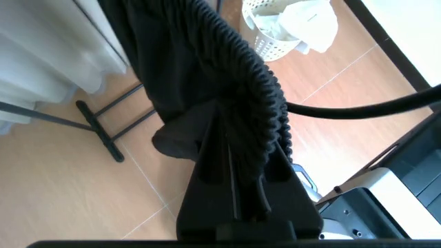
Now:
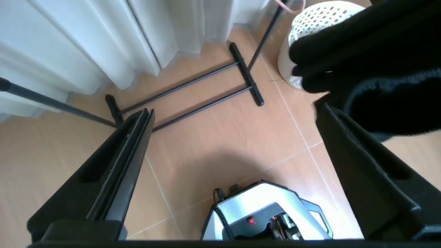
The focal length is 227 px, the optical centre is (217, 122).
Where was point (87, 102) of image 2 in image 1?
[58, 112]
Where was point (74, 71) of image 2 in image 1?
[36, 80]
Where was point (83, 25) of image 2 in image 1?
[32, 28]
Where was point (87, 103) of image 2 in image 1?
[59, 112]
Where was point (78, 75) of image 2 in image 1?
[41, 83]
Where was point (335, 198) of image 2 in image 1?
[316, 158]
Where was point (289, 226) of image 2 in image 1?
hidden
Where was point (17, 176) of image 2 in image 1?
out of view
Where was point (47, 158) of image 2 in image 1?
[28, 175]
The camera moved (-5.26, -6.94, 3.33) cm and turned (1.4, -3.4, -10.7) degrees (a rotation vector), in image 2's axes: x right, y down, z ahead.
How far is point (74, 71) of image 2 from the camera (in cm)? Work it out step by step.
Match in image 1: (36, 80)
Lens distortion: small
Corrected for the turn = (36, 80) rotated by (-1.4, 3.4, 10.7) degrees = (68, 57)
Disparity in y = 57 − 71 = -14 px
Pixels from centre = 57 − 122 = -65 px
Depth = (focal length × move down − pixels from centre × move ahead) ÷ disparity = (227 × (-6.94) − (-65) × 3.33) ÷ (-14) = (-1575.38 − (-216.45)) ÷ (-14) = -1358.93 ÷ (-14) = 97.1 cm
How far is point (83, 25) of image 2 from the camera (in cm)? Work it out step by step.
Match in image 1: (32, 28)
Lens distortion: small
Corrected for the turn = (32, 28) rotated by (-1.4, 3.4, 10.7) degrees = (74, 9)
Disparity in y = 9 − 25 = -16 px
Pixels from centre = 9 − 122 = -113 px
Depth = (focal length × move down − pixels from centre × move ahead) ÷ disparity = (227 × (-6.94) − (-113) × 3.33) ÷ (-16) = (-1575.38 − (-376.29)) ÷ (-16) = -1199.09 ÷ (-16) = 74.9 cm
